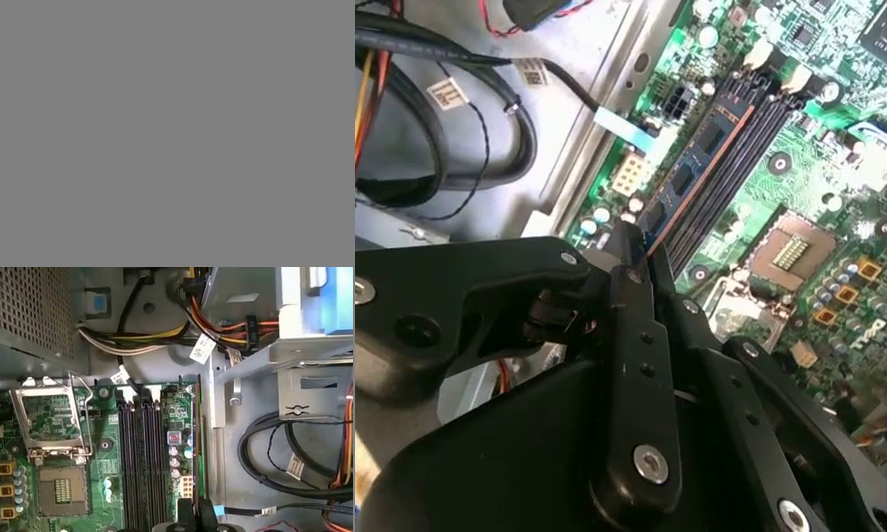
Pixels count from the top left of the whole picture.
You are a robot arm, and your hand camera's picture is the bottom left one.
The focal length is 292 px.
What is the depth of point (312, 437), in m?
0.26
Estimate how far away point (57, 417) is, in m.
0.24
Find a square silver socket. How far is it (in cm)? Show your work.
Position in the image: (63, 489)
Edges: (38, 492), (87, 490)
Span in pixels = sqrt((87 - 38)^2 + (492 - 490)^2) = 49 px
Physical span ≈ 4.0 cm
Distance from the camera = focal length * physical span / span in pixels = 292 * 4.0 / 49 = 23.8 cm
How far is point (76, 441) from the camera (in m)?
0.23
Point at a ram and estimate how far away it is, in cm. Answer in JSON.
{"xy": [196, 444], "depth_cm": 23.6}
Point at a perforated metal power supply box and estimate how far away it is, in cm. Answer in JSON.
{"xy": [13, 296], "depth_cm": 12.8}
